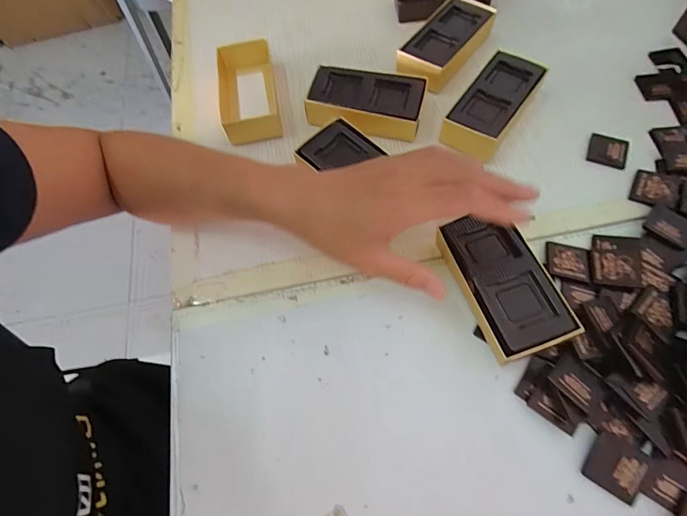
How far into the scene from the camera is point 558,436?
25.6 cm

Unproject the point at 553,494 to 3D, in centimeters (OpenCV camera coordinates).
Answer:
(13.8, 15.6, 24.4)

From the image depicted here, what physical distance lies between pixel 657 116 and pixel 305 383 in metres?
0.428

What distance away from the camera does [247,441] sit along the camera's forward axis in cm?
26.9

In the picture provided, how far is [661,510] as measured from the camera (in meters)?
0.238

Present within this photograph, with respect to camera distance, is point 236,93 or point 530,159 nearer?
point 530,159

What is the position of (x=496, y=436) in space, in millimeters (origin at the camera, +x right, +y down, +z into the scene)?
(106, 123, 257)

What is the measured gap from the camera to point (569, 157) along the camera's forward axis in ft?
1.176

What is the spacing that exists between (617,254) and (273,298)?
285 mm

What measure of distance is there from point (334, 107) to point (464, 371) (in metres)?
0.265

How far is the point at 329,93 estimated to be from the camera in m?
0.376

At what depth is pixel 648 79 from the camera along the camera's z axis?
391mm

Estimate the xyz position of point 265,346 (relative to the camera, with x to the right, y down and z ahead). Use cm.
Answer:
(-6.2, 7.0, 29.5)

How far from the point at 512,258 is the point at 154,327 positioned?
1156 mm

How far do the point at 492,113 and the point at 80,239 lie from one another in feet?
3.697

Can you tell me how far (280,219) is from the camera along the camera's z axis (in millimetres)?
264

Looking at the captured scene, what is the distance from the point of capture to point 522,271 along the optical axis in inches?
10.69

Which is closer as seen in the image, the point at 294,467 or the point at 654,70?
the point at 294,467

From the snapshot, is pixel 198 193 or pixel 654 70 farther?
pixel 654 70

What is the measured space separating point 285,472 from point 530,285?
0.218 metres

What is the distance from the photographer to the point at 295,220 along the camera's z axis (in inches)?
10.16

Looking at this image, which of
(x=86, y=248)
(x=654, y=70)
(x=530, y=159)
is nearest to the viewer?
(x=530, y=159)

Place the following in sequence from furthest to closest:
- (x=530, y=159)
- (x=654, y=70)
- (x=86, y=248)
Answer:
(x=86, y=248)
(x=654, y=70)
(x=530, y=159)
